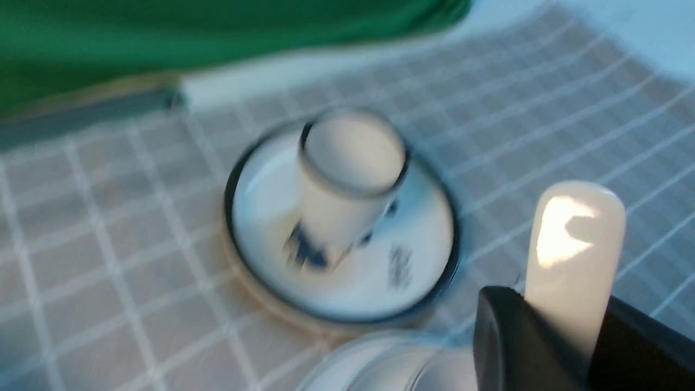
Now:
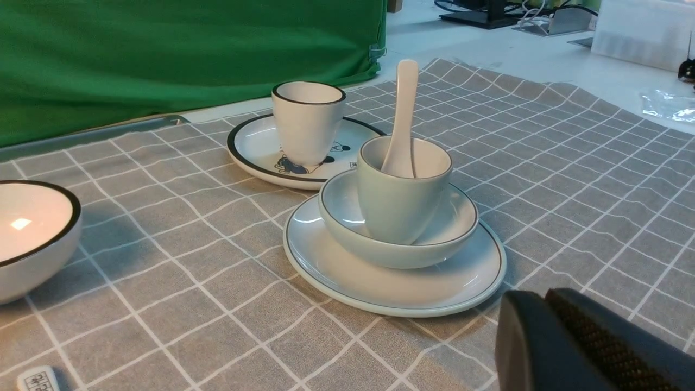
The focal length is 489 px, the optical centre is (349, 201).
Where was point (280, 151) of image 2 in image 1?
[297, 210]
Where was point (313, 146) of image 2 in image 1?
[344, 233]
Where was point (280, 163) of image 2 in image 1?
[295, 234]
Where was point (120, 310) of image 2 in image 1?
out of view
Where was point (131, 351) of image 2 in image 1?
out of view
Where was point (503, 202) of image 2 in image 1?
hidden
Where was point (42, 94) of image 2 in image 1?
out of view
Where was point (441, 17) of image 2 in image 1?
out of view
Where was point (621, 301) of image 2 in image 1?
out of view
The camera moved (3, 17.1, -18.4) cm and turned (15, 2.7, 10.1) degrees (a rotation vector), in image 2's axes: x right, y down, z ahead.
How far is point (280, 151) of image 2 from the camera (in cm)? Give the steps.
Same point in image 1: (297, 210)
Lens distortion: small
Corrected for the turn = (297, 210) rotated by (-15, -2.7, -10.1) degrees = (285, 353)
Disparity in y = 353 - 151 = 202 px
Pixels from centre = 353 - 201 = 152 px
Depth = (focal length * move down - pixels from centre * move ahead) / disparity = (489 * 17.1 - 152 * (-18.4)) / 202 = (8361.9 - (-2796.8)) / 202 = 11158.7 / 202 = 55.2 cm
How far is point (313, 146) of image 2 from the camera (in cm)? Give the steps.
Same point in image 1: (344, 233)
Lens distortion: small
Corrected for the turn = (344, 233) rotated by (-15, -2.7, -10.1) degrees = (338, 369)
Disparity in y = 369 - 146 = 223 px
Pixels from centre = 369 - 201 = 168 px
Depth = (focal length * move down - pixels from centre * move ahead) / disparity = (489 * 17.1 - 168 * (-18.4)) / 223 = (8361.9 - (-3091.2)) / 223 = 11453.1 / 223 = 51.4 cm
